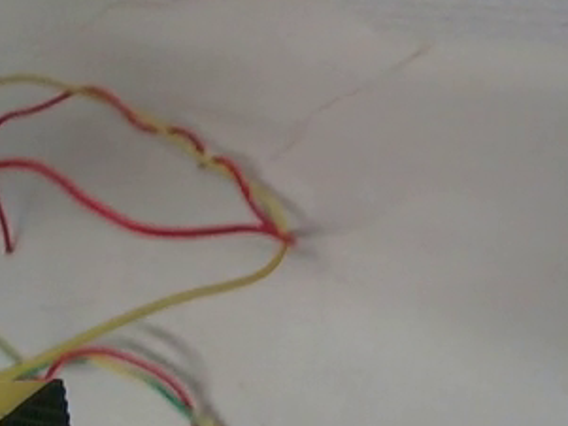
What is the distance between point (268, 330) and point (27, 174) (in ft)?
0.558

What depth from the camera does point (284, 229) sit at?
0.954 feet

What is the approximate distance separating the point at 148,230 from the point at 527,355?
6.61 inches

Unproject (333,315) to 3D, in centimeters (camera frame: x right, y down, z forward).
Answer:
(1.8, 3.6, 26.8)

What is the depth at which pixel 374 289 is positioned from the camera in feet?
0.866

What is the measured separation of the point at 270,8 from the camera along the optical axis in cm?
34.0

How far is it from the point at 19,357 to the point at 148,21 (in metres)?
0.173

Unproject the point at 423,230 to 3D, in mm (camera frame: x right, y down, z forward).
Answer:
(50, 6, 263)

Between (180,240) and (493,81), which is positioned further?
(180,240)

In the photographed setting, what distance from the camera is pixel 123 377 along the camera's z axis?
11.84 inches

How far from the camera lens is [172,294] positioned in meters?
0.305

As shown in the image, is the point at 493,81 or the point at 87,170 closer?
the point at 493,81

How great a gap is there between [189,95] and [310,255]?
0.109 m

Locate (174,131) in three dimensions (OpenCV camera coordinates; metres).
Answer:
(-0.050, -0.038, 0.338)

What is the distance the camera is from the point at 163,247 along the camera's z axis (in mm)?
317

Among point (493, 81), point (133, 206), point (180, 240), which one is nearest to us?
point (493, 81)

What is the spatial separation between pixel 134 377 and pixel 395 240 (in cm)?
11.7

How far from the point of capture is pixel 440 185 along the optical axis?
0.872 feet

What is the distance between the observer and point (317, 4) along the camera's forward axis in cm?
32.7

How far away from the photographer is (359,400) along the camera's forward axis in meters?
0.252

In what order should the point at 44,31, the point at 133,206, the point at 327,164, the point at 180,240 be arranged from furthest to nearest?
1. the point at 44,31
2. the point at 133,206
3. the point at 180,240
4. the point at 327,164

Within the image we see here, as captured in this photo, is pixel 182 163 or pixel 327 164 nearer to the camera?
pixel 327 164

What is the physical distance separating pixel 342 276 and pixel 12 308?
0.539 feet
